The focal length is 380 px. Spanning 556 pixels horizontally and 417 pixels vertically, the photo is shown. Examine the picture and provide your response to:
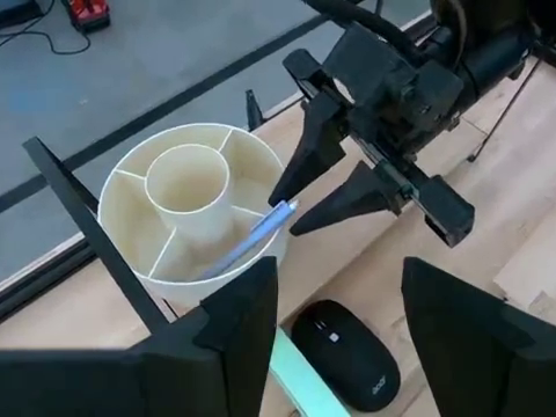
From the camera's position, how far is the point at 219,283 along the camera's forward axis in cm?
28.8

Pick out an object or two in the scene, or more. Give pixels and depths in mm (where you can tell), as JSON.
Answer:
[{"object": "cream round organizer", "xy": [185, 209]}, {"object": "black mouse", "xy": [339, 346], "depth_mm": 357}]

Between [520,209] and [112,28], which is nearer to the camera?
[520,209]

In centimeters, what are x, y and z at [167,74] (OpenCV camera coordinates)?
(-54.0, -66.0, 189.8)

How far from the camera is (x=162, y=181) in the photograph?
1.059ft

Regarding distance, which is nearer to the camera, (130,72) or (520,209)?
(520,209)

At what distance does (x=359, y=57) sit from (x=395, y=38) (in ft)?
0.083

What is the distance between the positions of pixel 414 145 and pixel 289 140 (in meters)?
0.249

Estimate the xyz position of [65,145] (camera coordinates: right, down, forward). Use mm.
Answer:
(-908, -271, 1681)

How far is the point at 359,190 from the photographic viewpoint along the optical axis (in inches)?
10.14

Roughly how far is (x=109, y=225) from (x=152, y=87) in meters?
1.732

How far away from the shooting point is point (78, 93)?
1.856 metres

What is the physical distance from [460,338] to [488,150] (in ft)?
1.741

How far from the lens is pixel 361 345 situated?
358 mm

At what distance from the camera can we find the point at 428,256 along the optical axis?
43.4cm

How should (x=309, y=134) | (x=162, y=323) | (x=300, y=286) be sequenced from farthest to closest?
(x=300, y=286) > (x=309, y=134) > (x=162, y=323)

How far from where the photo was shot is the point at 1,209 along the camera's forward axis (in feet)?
5.053

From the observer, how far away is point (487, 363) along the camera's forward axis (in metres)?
0.062
